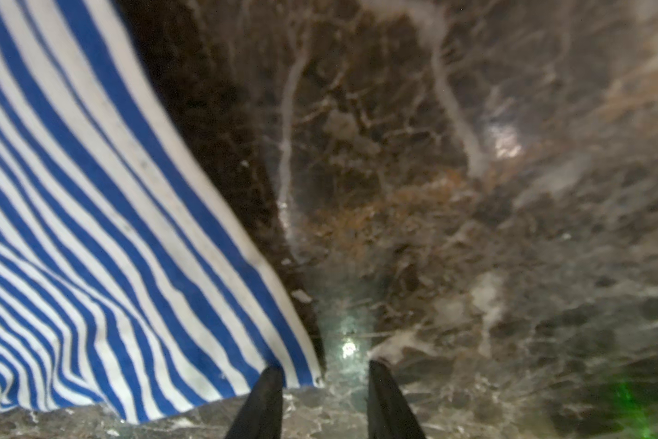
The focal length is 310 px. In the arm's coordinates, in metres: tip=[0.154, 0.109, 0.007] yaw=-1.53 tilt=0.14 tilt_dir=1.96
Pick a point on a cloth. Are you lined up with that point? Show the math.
Cloth: pixel (80, 280)
Spot straight below the gripper: (327, 373)
Error right in the image ≈ -0.067 m
Error up in the image ≈ 0.034 m
Image right, in the arm's axes = (cos(yaw), sin(yaw)) = (cos(-1.53), sin(-1.53)) = (0.041, -0.999)
Image up, in the arm's axes = (-sin(yaw), cos(yaw)) = (0.999, 0.041)
Move = error right × image right + error up × image up = -0.067 × (0.041, -0.999) + 0.034 × (0.999, 0.041) = (0.031, 0.068) m
Goal = tip + move = (0.154, 0.109) + (0.031, 0.068) = (0.185, 0.177) m
Distance to move = √(0.031² + 0.068²) = 0.075 m
Lined up (within 0.02 m)? 0.075 ≥ 0.02, so no
